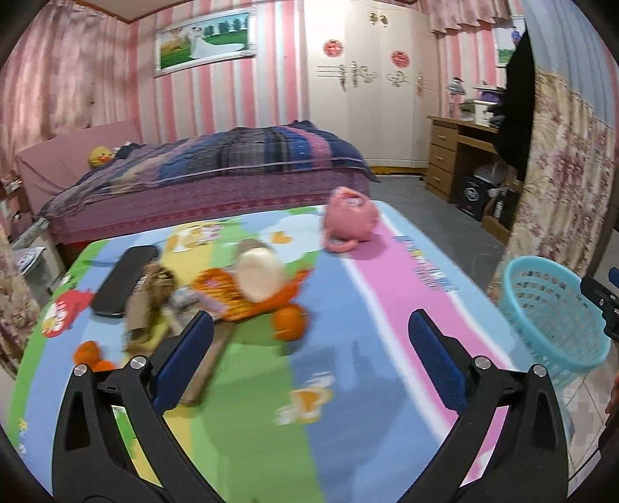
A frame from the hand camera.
What depth does the camera see the point at (260, 312) at, in inches? Return JSON. Answer: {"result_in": 9.3}
What's the z-distance of the point at (233, 112) from the camera, in inches? Return JSON. Answer: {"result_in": 98.3}
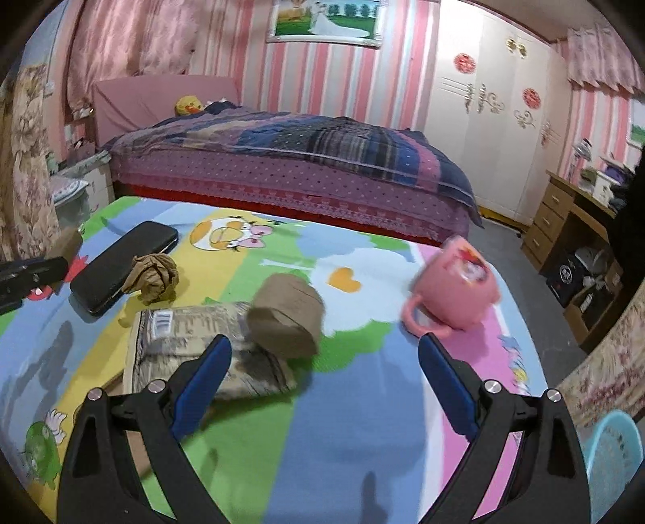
What depth does the camera see the point at (198, 151) at, in inches? Return JSON. Answer: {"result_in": 37.7}
What's the z-distance of the point at (230, 155) from the camera, in inches? Return JSON. Answer: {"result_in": 37.2}
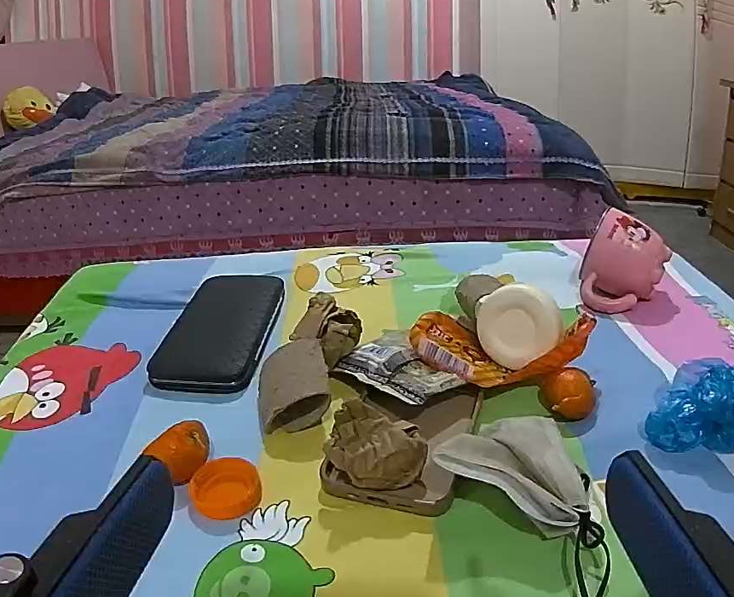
What depth does the camera see the point at (16, 275) at, in inches? Return JSON. Answer: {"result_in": 49.7}
What's the z-distance of the point at (498, 43) from the camera, in inches? Return JSON. Answer: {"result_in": 88.9}
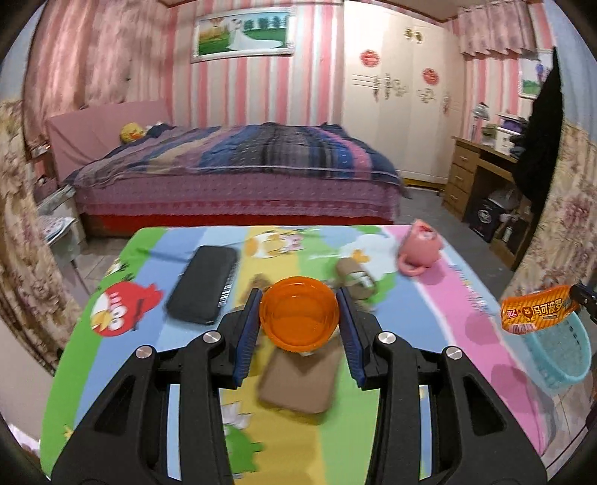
What depth does the camera see the point at (178, 84) at, in inches? Return JSON. Answer: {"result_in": 88.5}
What's the z-distance of the point at (178, 74) from the camera, in inches? Return JSON. Answer: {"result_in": 85.3}
